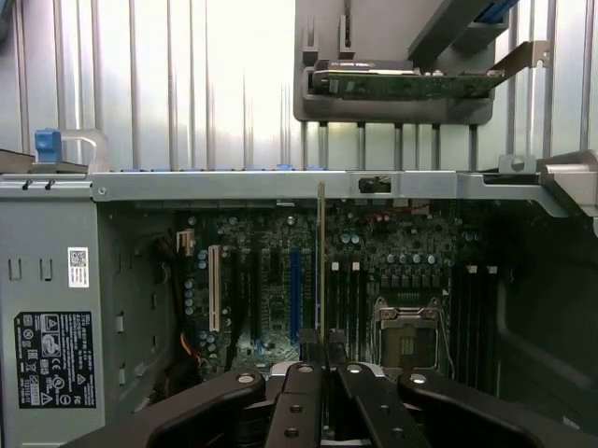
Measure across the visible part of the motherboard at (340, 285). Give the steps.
Actual size ≈ 27.4 cm
Endpoints: (182, 292), (450, 281)
Size in pixels = √((450 - 182)² + (292 - 281)²) = 268 px
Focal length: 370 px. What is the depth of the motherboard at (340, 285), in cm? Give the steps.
Distance from the camera = focal length · actual size / size in pixels = 370 · 27.4 / 268 = 37.8 cm
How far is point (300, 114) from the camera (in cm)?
38.3
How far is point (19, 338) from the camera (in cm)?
23.4
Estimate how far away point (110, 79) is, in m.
0.386
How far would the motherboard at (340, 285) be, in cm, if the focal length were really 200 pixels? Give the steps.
Distance from the camera = focal length · actual size / size in pixels = 200 · 27.4 / 268 = 20.4 cm
